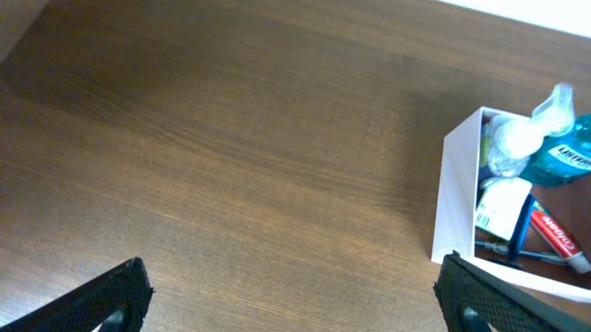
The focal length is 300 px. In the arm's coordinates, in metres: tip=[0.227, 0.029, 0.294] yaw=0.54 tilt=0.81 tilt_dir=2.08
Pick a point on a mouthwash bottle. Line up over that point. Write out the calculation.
Mouthwash bottle: pixel (560, 160)
Spot straight below the gripper: (286, 275)
Offset right in the picture ~ 0.341 m
Offset up in the picture ~ 0.137 m
Picture right, in the arm's axes = (cos(yaw), sin(yaw)) = (cos(0.54), sin(0.54)) = (0.858, 0.514)
Picture up, in the arm's axes = (-sin(yaw), cos(yaw)) = (-0.514, 0.858)
Move = offset right * picture right + offset up * picture up = 0.341 * (0.858, 0.514) + 0.137 * (-0.514, 0.858) = (0.222, 0.293) m
Goal = tip + move = (0.227, 0.029) + (0.222, 0.293) = (0.449, 0.322) m
Distance to move = sqrt(0.222**2 + 0.293**2) = 0.368 m
Lined up already (within 0.02 m)? 0.368 >= 0.02, so no
